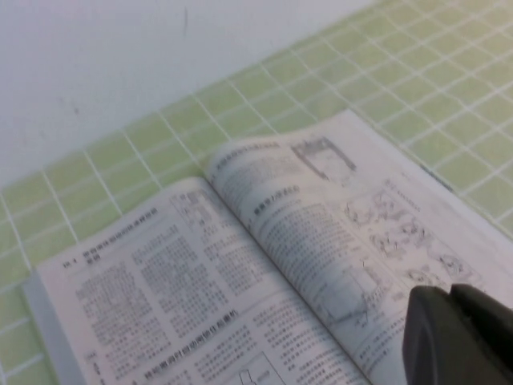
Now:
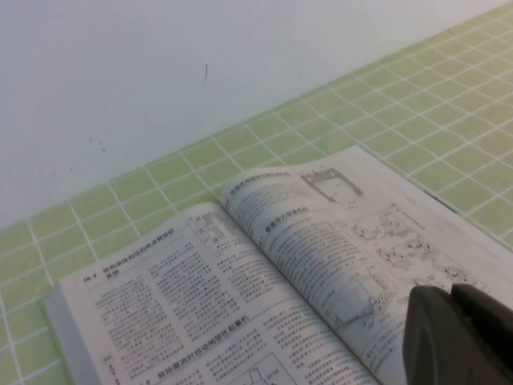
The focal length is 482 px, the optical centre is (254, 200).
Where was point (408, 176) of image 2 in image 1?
[403, 147]
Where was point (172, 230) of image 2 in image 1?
[155, 210]
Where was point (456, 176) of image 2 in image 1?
[453, 148]
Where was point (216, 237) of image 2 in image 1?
[202, 218]
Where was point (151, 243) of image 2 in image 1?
[133, 224]
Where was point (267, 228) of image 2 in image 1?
[256, 211]
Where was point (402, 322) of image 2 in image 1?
[397, 323]
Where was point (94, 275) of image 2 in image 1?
[73, 260]
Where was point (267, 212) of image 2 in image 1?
[256, 192]
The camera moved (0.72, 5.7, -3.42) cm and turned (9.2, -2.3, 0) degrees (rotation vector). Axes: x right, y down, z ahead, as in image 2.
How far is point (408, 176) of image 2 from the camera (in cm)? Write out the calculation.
Match in image 1: (403, 147)
Lens distortion: small
With the camera's turn undone = (403, 147) rotated by (-9.2, 2.3, 0) degrees = (424, 224)
Disparity in y = 224 − 176 = 48 px
Pixels from centre = 224 − 200 = 24 px
Depth = (focal length × move down − pixels from centre × move ahead) ÷ disparity = (482 × 5.7 − 24 × (-3.42)) ÷ 48 = (2747.4 − (-82.08)) ÷ 48 = 2829.48 ÷ 48 = 58.9 cm
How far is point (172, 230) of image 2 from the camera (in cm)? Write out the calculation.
Match in image 1: (155, 210)
Lens distortion: small
With the camera's turn undone = (155, 210) rotated by (-9.2, 2.3, 0) degrees = (174, 288)
Disparity in y = 288 − 230 = 58 px
Pixels from centre = 288 − 200 = 88 px
Depth = (focal length × move down − pixels from centre × move ahead) ÷ disparity = (482 × 5.7 − 88 × (-3.42)) ÷ 58 = (2747.4 − (-300.96)) ÷ 58 = 3048.36 ÷ 58 = 52.6 cm
